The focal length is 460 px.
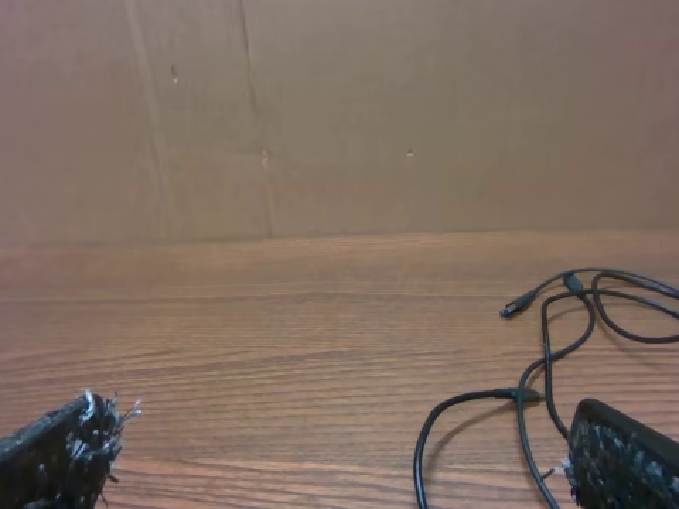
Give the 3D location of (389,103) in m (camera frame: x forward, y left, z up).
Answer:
(0.563, -0.062, 0.186)

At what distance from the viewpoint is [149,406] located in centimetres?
36.7

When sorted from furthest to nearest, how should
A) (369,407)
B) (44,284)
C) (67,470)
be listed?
(44,284) → (369,407) → (67,470)

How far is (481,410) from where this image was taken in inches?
13.14

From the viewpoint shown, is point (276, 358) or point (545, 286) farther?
point (545, 286)

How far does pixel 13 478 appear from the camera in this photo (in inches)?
2.63

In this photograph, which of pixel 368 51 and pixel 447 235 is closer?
pixel 368 51

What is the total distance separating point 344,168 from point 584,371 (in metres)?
0.371

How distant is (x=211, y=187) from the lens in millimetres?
637

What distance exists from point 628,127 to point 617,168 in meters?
0.051

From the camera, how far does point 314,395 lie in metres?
0.363

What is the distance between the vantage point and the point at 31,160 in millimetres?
648

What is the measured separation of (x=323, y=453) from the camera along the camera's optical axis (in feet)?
1.026

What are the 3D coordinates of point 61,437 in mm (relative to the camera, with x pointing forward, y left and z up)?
(77, 46, -31)

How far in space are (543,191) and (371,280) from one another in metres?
0.263

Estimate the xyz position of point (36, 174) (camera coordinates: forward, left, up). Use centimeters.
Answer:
(65.7, 43.2, 11.4)

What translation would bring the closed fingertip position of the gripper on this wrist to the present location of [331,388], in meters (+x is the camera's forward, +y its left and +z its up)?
(0.274, 0.008, -0.073)

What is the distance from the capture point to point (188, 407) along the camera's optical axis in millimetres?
362

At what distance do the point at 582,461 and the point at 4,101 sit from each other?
0.762 metres

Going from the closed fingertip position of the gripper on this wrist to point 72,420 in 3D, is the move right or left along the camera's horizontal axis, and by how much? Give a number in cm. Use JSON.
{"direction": "left", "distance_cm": 4.8}

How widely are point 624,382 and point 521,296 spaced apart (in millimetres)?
137

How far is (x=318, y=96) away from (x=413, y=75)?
118 millimetres

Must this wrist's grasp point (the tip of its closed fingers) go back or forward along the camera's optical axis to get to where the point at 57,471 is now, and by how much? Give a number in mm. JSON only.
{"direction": "back", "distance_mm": 19}

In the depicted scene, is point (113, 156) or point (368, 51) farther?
point (113, 156)

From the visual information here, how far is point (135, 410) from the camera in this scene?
36.4 centimetres

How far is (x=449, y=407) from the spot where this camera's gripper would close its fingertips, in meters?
0.268

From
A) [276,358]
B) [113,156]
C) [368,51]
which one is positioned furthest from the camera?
[113,156]
